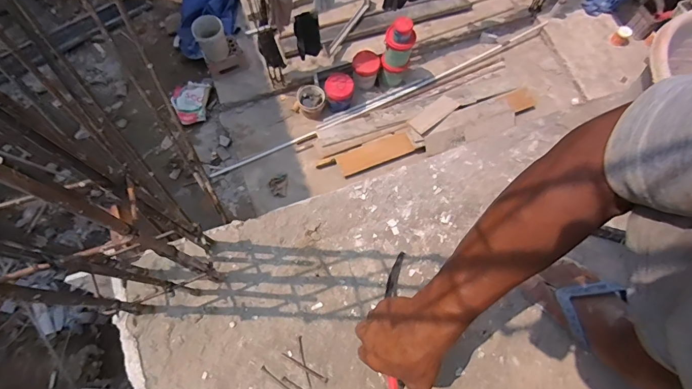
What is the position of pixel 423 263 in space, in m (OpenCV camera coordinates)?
(0.120, 0.107, 0.604)

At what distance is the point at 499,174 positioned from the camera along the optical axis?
65.8cm

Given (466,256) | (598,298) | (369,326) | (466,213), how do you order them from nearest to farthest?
(466,256) < (369,326) < (598,298) < (466,213)

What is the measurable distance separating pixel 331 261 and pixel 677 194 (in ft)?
1.448

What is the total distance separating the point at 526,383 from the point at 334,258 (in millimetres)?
326

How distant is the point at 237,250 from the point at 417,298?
318mm

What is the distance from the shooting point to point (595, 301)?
1.781 ft

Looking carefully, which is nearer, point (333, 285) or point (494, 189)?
point (333, 285)

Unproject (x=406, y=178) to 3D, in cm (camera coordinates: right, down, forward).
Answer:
(10.1, -2.5, 65.3)

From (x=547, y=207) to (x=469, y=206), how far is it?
35.9cm

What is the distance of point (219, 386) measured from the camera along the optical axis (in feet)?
1.730

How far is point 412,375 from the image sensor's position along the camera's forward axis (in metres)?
0.391

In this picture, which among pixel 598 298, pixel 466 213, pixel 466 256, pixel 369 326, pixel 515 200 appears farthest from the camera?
pixel 466 213

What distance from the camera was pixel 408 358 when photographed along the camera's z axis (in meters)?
0.380

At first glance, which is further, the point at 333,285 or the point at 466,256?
the point at 333,285

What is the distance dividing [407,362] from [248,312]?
0.894ft

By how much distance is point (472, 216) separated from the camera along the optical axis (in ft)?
2.089

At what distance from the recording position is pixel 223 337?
552 millimetres

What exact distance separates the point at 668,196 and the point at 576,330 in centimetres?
39.0

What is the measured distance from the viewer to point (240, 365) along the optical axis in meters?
0.537

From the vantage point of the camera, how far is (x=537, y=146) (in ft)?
2.232

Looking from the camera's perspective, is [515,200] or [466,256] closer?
[515,200]

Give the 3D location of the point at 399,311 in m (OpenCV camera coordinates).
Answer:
(0.055, 0.121, 0.399)
